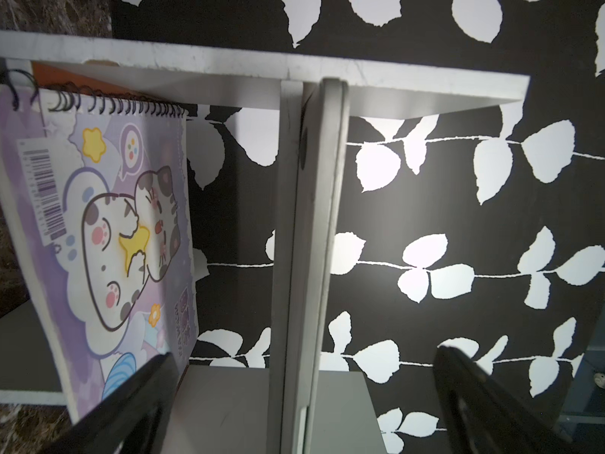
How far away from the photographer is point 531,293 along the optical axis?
52.7cm

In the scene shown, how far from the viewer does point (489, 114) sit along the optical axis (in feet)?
1.398

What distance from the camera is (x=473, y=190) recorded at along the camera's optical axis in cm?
46.0

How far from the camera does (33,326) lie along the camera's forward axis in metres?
0.210

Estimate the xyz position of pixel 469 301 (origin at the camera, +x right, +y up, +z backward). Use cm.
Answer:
(33.9, -14.1, -52.6)

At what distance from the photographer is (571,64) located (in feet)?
1.355

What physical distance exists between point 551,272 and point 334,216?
2.110 feet

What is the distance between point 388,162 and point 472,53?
0.646ft

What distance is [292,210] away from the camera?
0.135 meters

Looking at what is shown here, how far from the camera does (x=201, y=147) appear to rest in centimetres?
41.1

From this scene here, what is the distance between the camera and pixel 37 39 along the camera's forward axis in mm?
109

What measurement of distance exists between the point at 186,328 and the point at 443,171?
462 mm

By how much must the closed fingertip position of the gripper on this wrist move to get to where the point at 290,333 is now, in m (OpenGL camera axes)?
(-0.006, -0.008, -0.050)

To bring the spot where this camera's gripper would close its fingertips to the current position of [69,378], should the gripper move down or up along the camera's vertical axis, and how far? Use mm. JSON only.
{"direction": "down", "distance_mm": 30}

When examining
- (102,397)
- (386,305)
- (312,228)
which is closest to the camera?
(312,228)

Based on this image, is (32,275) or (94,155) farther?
(94,155)

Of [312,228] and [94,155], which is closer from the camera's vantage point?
[312,228]

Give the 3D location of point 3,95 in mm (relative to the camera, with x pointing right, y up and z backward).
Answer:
(-118, 48, -97)

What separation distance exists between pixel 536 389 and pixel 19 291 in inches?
36.48

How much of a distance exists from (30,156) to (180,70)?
7.5 centimetres

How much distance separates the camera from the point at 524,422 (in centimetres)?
6.3

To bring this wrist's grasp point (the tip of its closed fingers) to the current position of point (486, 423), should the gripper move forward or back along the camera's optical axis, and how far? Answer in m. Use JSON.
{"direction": "back", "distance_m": 0.024}

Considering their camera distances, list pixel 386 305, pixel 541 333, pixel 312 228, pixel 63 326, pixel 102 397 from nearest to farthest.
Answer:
pixel 312 228 → pixel 63 326 → pixel 102 397 → pixel 386 305 → pixel 541 333

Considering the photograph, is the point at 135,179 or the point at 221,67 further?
the point at 135,179

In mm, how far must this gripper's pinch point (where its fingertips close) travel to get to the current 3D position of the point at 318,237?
45

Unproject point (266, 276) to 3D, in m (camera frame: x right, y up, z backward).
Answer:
(-0.070, -0.090, -0.498)

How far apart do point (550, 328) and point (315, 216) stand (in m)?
0.724
